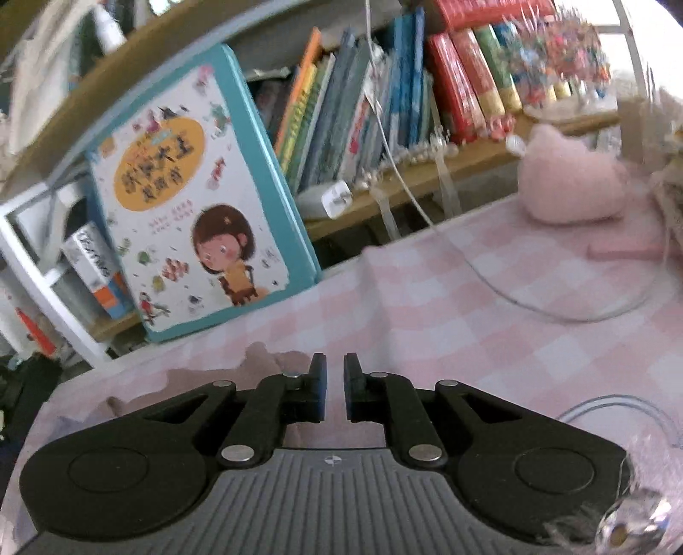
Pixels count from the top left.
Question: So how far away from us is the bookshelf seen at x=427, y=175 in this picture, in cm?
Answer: approx. 29.8 cm

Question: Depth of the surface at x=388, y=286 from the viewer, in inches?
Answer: approx. 9.5 in

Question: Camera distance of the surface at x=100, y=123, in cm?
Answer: approx. 32.5 cm

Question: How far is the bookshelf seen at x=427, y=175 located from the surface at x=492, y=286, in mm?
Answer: approx. 149 mm

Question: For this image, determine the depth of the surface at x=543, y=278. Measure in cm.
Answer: approx. 18.4 cm

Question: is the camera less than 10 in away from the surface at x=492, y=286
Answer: yep

